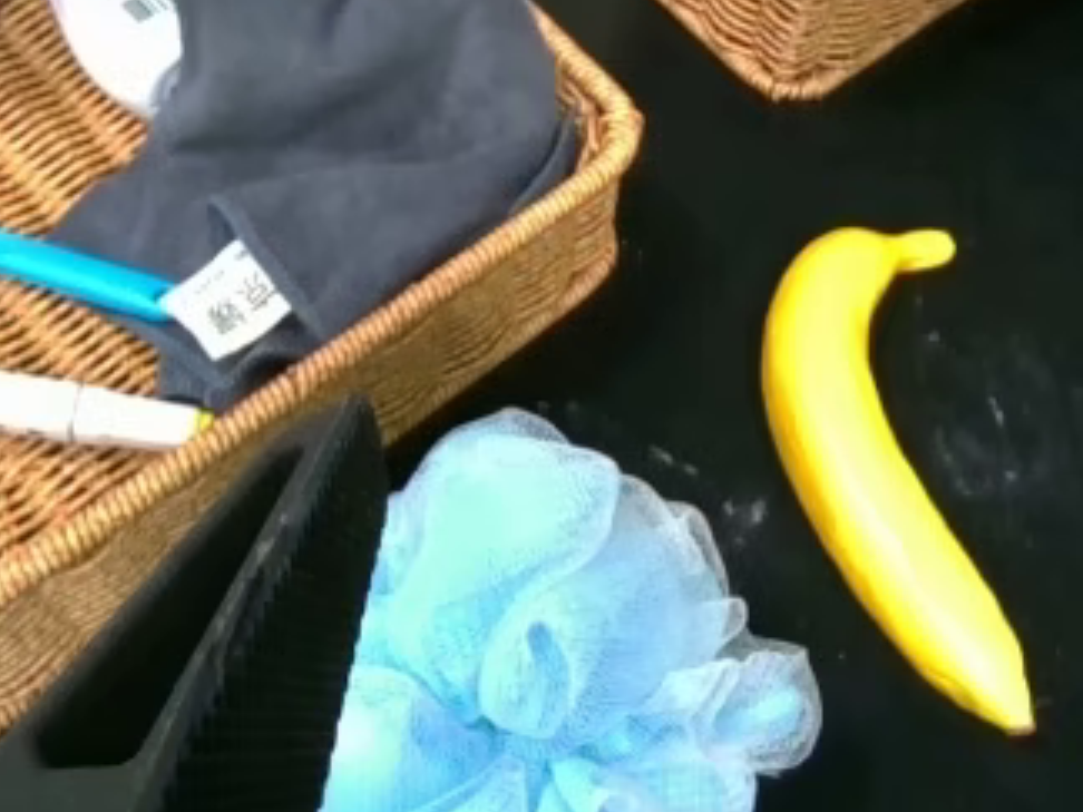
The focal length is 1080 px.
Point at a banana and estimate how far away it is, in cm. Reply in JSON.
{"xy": [904, 566], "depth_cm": 33.3}
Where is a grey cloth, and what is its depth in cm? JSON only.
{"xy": [362, 131], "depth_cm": 33.8}
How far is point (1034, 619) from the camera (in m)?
0.361
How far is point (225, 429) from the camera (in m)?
0.275
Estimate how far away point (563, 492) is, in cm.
23.2
